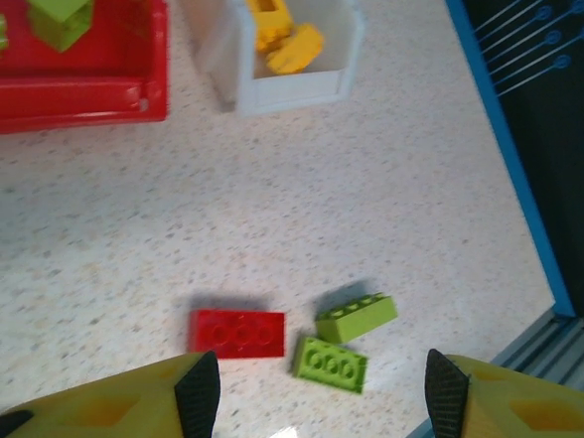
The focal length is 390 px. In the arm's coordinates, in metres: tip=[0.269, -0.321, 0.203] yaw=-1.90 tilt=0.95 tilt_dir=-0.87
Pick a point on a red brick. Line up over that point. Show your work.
Red brick: pixel (236, 333)
Going straight down, the gripper lands at: (148, 358)
Gap right in the picture ≈ 0.050 m
Gap up in the picture ≈ 0.017 m
Picture right, in the arm's axes = (cos(yaw), sin(yaw)) = (cos(-1.90), sin(-1.90)) = (-0.323, -0.946)
Picture up, in the arm's axes = (-sin(yaw), cos(yaw)) = (0.946, -0.323)
Move = gap right * picture right + gap up * picture up = 0.050 * (-0.323, -0.946) + 0.017 * (0.946, -0.323) = (0.000, -0.053) m
New position = tip + move = (0.269, -0.321) + (0.000, -0.053) = (0.269, -0.374) m
Distance to move = sqrt(0.000^2 + (-0.053)^2) = 0.053 m
Lined up before the move (within 0.02 m)? 0.053 >= 0.02, so no
